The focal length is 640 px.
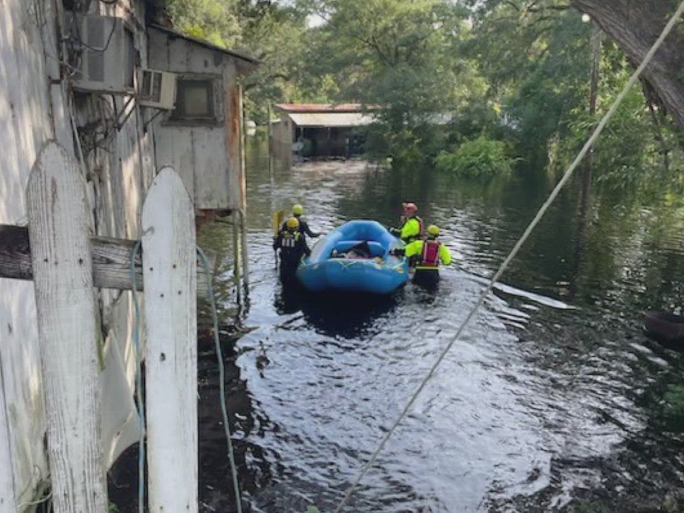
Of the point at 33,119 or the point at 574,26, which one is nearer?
the point at 33,119

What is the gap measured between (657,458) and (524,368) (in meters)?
2.69

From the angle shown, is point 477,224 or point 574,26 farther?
point 574,26

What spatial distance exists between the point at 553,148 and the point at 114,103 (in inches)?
1189

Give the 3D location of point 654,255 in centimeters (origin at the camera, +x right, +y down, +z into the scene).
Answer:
(778, -2, 1620)

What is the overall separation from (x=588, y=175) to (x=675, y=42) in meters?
23.0

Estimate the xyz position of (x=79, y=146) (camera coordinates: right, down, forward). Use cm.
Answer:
(-207, -87, 502)

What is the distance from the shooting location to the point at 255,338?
10.8m

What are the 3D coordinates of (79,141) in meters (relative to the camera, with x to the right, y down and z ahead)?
(-2.24, -0.98, 5.44)

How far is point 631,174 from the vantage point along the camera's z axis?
10218 mm

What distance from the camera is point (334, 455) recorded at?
281 inches

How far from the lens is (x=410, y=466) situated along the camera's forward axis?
6990mm

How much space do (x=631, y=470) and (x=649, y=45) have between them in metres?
4.36

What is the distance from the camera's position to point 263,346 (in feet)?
34.1

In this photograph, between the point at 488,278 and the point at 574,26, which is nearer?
the point at 488,278

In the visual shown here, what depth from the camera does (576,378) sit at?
9.27 meters

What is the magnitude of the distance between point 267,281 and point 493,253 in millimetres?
6159

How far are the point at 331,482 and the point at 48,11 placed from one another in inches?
198

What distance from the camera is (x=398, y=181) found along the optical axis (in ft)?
101

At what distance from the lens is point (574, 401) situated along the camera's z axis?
8537mm

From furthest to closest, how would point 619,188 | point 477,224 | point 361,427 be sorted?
1. point 619,188
2. point 477,224
3. point 361,427

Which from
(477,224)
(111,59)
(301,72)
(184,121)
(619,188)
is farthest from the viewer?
(301,72)

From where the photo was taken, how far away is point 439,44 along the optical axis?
34.7m
